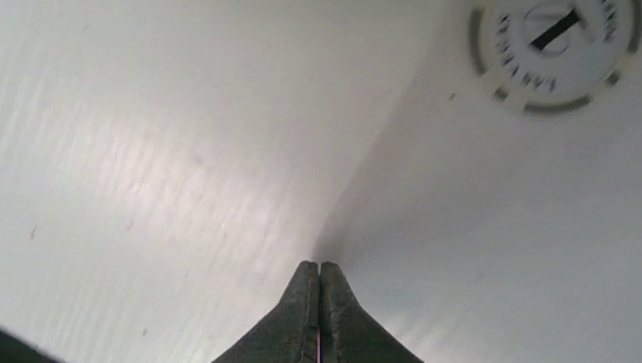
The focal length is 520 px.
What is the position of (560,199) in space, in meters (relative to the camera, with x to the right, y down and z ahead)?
(0.064, 0.005, 0.139)

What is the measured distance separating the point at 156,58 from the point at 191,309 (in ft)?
0.252

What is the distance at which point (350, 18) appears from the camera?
0.137 meters

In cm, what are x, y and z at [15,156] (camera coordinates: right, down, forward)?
(-9.4, -0.8, 16.2)

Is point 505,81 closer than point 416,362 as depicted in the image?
No

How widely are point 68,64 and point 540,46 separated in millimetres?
129

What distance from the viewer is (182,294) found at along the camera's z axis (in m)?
0.164

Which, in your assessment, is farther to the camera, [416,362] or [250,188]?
[250,188]

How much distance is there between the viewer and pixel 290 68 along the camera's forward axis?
142mm

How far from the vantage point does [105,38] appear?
148 millimetres

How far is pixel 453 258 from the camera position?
0.147 m

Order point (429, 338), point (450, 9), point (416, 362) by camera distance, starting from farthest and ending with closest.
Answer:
1. point (429, 338)
2. point (450, 9)
3. point (416, 362)

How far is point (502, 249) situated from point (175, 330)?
0.105 m

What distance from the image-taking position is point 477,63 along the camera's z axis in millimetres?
134

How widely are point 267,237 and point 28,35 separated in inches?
3.52

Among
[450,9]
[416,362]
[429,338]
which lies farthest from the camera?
[429,338]

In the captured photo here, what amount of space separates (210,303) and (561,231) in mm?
106

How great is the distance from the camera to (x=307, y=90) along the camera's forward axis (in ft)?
0.468

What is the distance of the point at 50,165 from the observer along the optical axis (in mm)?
160

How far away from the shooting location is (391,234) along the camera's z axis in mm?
148

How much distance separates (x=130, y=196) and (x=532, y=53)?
120mm

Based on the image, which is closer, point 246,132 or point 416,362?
point 416,362

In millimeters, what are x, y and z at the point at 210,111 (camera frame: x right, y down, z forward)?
(-31, -19, 148)
